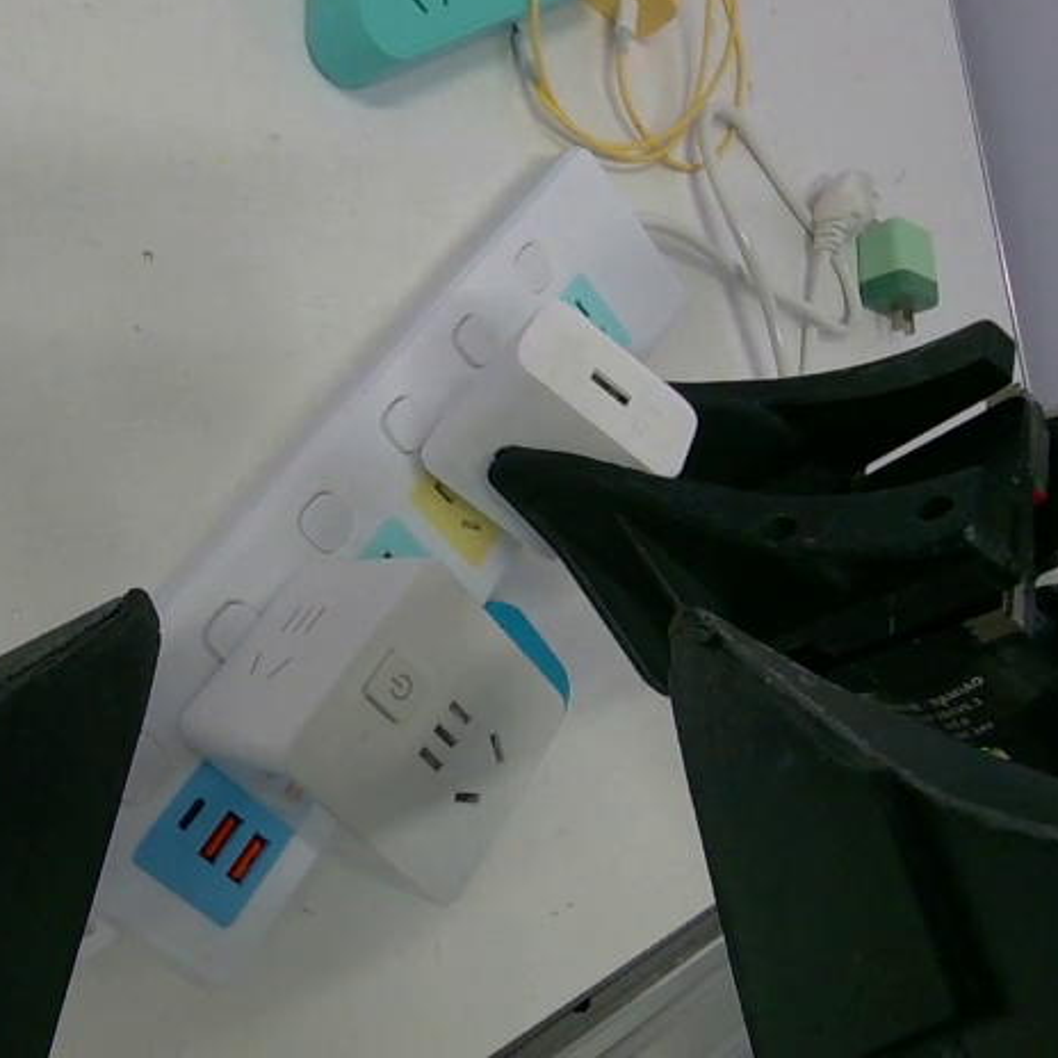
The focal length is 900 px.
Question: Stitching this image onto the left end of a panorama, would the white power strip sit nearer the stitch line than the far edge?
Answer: no

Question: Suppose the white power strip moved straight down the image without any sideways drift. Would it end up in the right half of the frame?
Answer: no

